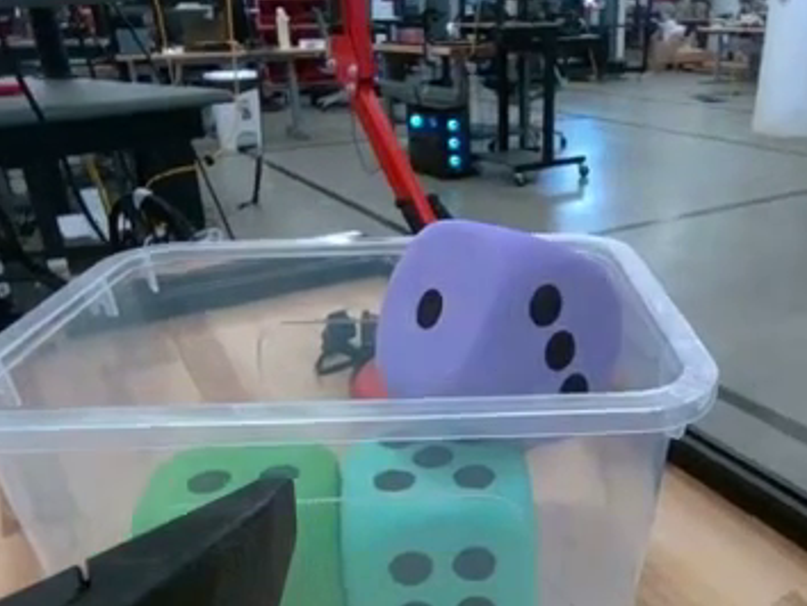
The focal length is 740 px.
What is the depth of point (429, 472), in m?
0.24
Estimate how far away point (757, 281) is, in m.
3.34
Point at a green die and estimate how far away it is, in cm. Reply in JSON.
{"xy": [201, 472], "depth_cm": 23.3}
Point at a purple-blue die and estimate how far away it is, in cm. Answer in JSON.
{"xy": [500, 310], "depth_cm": 28.5}
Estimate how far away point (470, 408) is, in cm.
22.3
